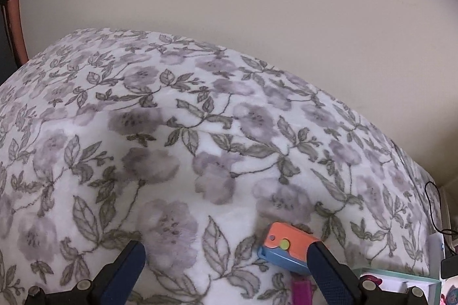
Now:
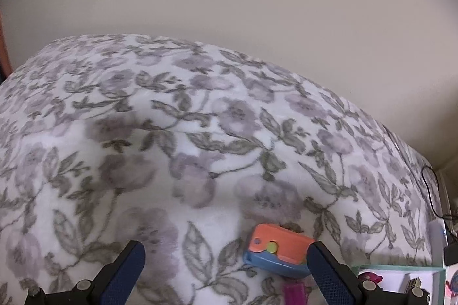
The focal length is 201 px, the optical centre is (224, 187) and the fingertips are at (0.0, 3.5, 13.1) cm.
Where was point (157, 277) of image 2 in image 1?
[175, 267]
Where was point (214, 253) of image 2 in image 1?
[231, 247]
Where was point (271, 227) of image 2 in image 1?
[285, 225]
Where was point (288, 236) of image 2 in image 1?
[299, 236]
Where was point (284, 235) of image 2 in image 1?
[296, 234]
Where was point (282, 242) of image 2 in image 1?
[293, 241]
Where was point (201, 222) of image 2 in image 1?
[221, 218]
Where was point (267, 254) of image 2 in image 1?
[280, 251]
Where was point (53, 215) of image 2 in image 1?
[72, 200]
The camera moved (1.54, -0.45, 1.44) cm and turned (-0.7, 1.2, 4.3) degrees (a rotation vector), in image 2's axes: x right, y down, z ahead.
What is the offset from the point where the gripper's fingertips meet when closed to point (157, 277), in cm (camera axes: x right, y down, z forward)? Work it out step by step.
Same point in image 1: (175, 267)
Lens distortion: too large to triangulate
Depth ≈ 15.2 cm
Right of the camera ≈ -5.7 cm
Down from the camera ≈ 7.7 cm
From the fingertips = (right, down, depth) - fingertips = (-5.7, 7.7, 15.2) - (0.0, 3.5, 13.1) = (-5.7, 4.2, 2.1) cm
Between the fingers? no
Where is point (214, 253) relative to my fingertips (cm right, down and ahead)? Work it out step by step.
Same point in image 1: (231, 247)
Lens distortion: small
With the camera's turn undone = (231, 247) rotated by (0.7, -1.2, -4.3) degrees = (231, 244)
Disparity in x = 231 - 214 = 17 px
Pixels from centre = 231 - 224 = 7 px
Depth = (focal length · move right - pixels from centre · move ahead) / disparity = (201 · 1.54 - 7 · 1.44) / 17 = (309.54 - 10.08) / 17 = 299.46 / 17 = 17.6 cm
Right of the camera ≈ -0.9 cm
Down from the camera ≈ 6.0 cm
From the fingertips = (right, down, depth) - fingertips = (-0.9, 6.0, 17.6) - (0.0, 3.5, 13.1) = (-0.9, 2.5, 4.5) cm
Between the fingers? no
